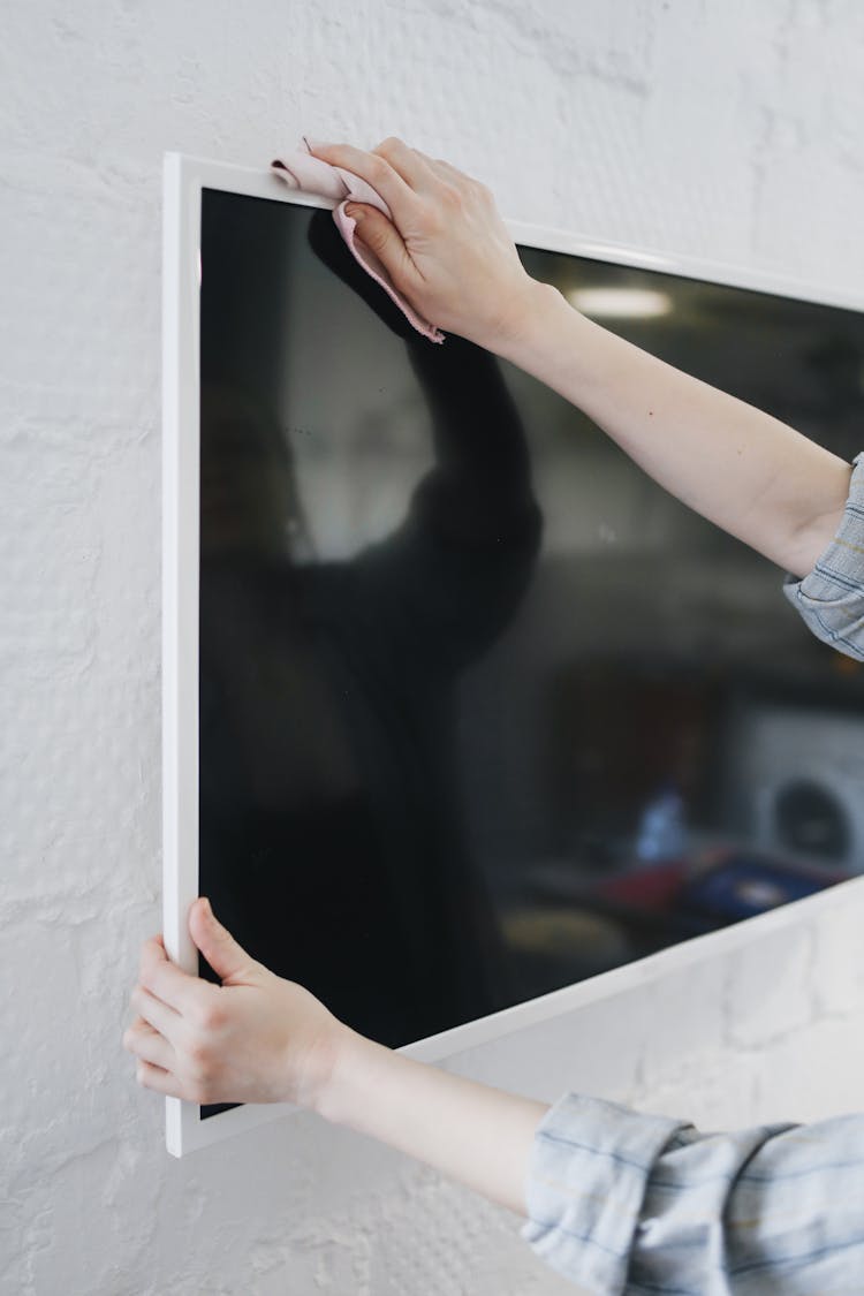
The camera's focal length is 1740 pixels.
Please report the distance between the lens and the cleaning cloth @ (343, 195). Use inches. -> Estimated at 40.8 inches.
